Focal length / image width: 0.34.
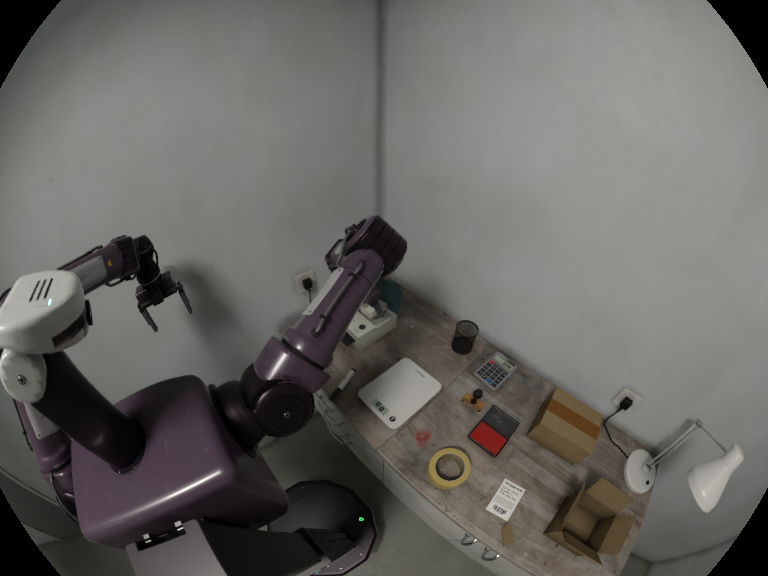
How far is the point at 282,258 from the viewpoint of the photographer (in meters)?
0.890

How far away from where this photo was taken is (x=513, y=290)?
0.771m

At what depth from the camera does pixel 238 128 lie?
564 mm

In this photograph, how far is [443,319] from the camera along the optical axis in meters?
1.032

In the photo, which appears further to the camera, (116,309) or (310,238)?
(310,238)

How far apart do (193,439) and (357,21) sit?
115.9 centimetres

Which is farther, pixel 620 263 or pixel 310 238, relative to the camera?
pixel 310 238

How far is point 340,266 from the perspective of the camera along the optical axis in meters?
0.413

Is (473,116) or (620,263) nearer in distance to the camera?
(620,263)

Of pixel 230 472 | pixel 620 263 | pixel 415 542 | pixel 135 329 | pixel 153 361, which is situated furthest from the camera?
pixel 415 542

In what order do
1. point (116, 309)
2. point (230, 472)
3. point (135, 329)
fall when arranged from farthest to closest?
1. point (135, 329)
2. point (116, 309)
3. point (230, 472)

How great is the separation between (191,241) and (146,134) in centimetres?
35.2

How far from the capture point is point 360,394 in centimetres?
74.4

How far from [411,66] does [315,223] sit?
669 mm

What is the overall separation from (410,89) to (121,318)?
121.3cm

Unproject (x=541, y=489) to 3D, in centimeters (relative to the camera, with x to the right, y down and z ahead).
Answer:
(43.7, 55.9, 47.5)

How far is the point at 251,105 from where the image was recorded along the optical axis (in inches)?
21.67

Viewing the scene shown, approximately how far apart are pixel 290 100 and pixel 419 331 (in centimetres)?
92.5

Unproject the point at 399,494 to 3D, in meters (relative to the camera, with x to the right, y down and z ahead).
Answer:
(0.070, 0.932, 0.919)

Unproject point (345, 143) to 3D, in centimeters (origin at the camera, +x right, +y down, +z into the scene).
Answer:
(-13.8, -51.9, 83.1)

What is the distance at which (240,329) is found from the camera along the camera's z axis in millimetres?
888

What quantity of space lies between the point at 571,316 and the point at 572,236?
0.243 meters

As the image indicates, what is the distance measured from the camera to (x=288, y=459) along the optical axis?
126.7cm
